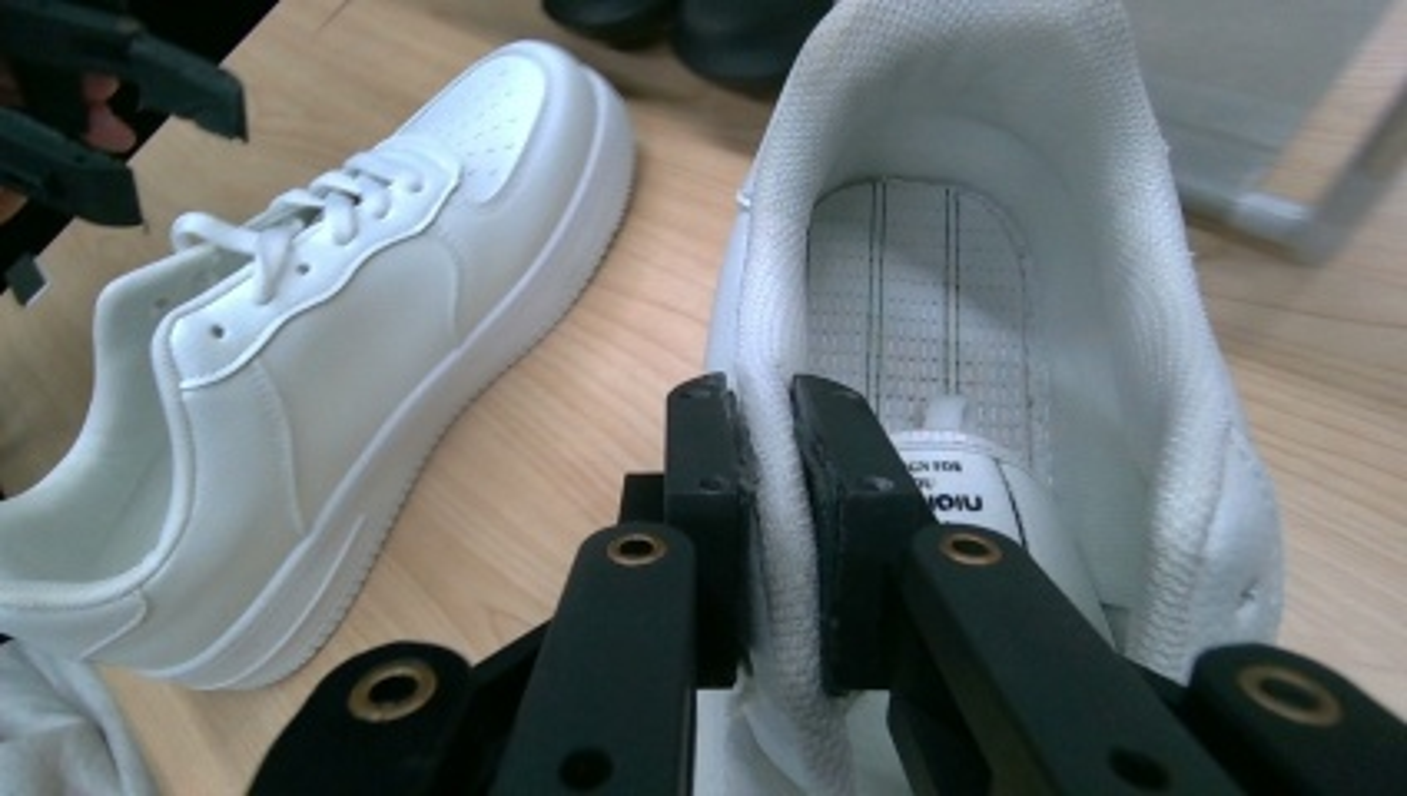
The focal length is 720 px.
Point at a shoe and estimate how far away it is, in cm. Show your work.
Position in the image: (306, 339)
Opposite edges: (74, 656), (524, 44)
Size in pixels = √((524 - 74)² + (656 - 44)²) = 760 px
Physical size ≈ 25.4 cm
Distance from the camera = focal length · physical size / size in pixels = 720 · 25.4 / 760 = 24.1 cm
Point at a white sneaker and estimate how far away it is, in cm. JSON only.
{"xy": [960, 270], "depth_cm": 16.7}
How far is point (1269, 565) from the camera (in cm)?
9.8
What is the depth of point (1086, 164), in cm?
13.1
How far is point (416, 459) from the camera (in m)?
0.275
